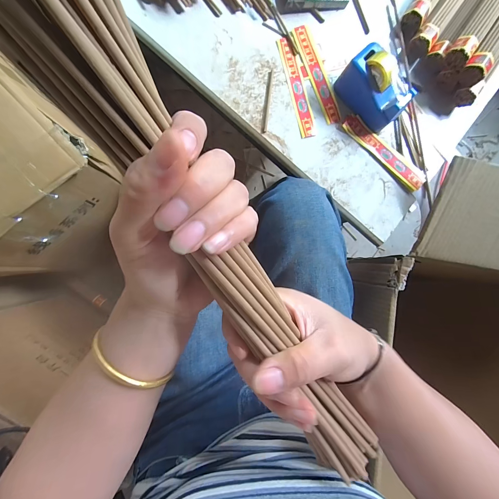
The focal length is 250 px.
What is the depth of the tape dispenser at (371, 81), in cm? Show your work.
Endpoints: (350, 61), (401, 113)
Actual size ≈ 10.3 cm
Size in pixels = √((401 − 350)² + (113 − 61)²) = 73 px
Distance = focal length × actual size / size in pixels = 250 × 10.3 / 73 = 35.3 cm
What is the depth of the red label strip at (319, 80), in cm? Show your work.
Endpoints: (298, 27), (337, 123)
Actual size ≈ 15.7 cm
Size in pixels = √((337 − 298)² + (123 − 27)²) = 104 px
Distance = focal length × actual size / size in pixels = 250 × 15.7 / 104 = 37.7 cm
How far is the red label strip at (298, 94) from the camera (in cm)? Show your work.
Endpoints: (284, 38), (310, 137)
Actual size ≈ 15.4 cm
Size in pixels = √((310 − 284)² + (137 − 38)²) = 102 px
Distance = focal length × actual size / size in pixels = 250 × 15.4 / 102 = 37.7 cm
